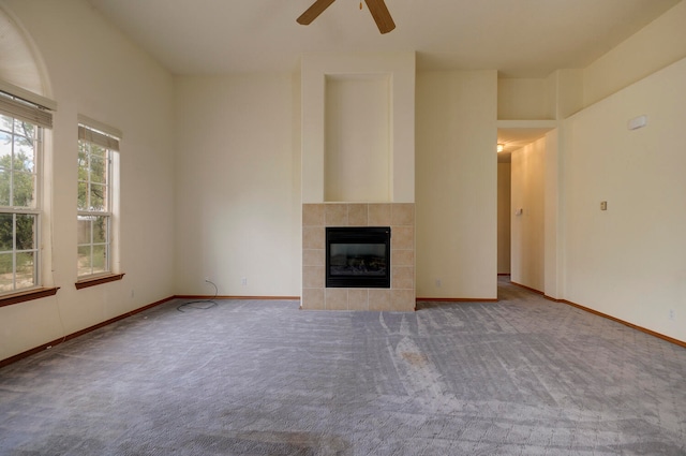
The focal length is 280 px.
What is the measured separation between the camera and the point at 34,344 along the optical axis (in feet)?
8.00

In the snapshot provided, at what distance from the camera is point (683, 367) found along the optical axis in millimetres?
2229

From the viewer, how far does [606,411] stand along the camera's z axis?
66.1 inches

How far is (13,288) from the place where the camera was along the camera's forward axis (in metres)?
2.38

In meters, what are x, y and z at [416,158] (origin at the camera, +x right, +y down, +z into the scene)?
(1.12, -1.06, 4.32)

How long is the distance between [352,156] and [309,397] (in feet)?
10.0

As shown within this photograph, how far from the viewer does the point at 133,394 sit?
1824mm

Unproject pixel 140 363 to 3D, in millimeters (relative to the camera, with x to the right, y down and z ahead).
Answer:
(-1609, 1075, 2260)

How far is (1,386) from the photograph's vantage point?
1926mm

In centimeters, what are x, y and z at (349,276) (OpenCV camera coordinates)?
(9, 65, 384)

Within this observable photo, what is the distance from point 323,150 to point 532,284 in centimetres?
427

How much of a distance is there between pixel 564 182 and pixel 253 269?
485cm

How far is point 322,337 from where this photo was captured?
2830 mm

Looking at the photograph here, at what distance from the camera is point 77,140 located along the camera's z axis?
2855 millimetres

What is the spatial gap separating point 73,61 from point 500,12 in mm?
4400

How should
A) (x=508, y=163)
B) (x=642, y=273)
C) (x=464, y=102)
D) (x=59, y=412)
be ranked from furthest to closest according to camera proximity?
(x=508, y=163), (x=464, y=102), (x=642, y=273), (x=59, y=412)

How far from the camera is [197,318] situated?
135 inches

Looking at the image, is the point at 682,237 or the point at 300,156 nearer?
the point at 682,237

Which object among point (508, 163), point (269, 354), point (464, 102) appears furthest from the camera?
point (508, 163)

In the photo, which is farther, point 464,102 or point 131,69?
point 464,102

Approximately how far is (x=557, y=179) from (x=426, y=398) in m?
4.05

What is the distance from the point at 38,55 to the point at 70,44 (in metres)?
0.38
